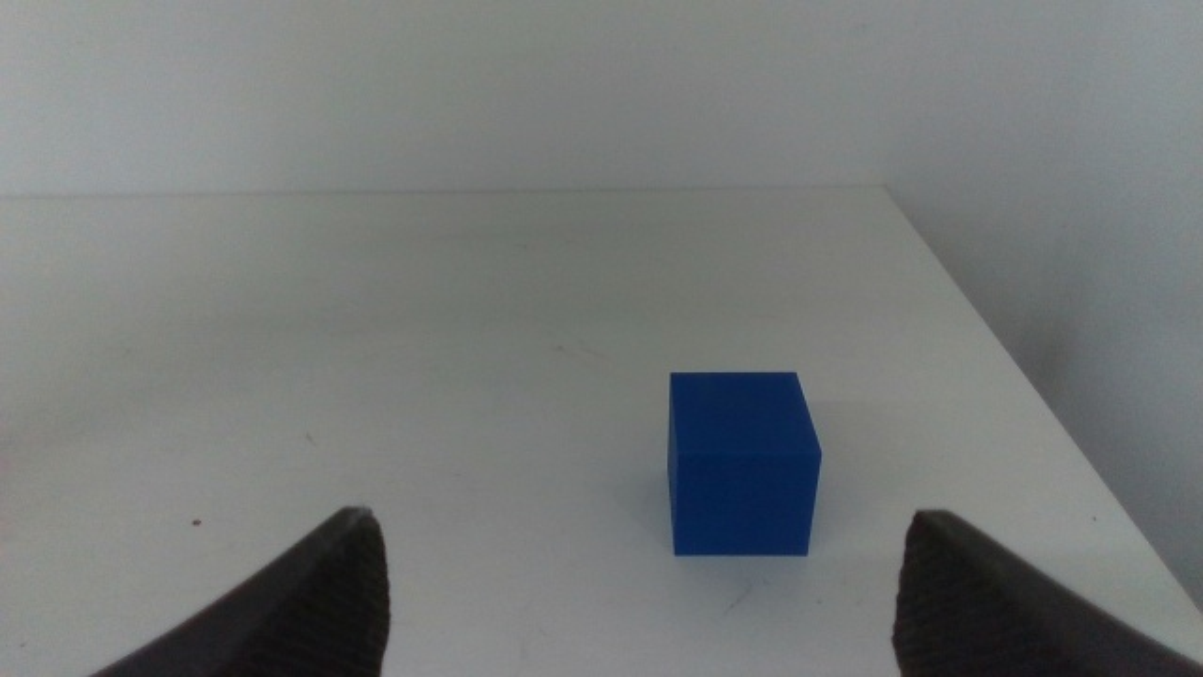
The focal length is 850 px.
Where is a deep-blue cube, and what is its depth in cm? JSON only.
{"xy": [745, 454], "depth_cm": 29.5}
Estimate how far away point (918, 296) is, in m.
0.50
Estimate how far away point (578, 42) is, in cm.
58.9
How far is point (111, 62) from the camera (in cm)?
60.0
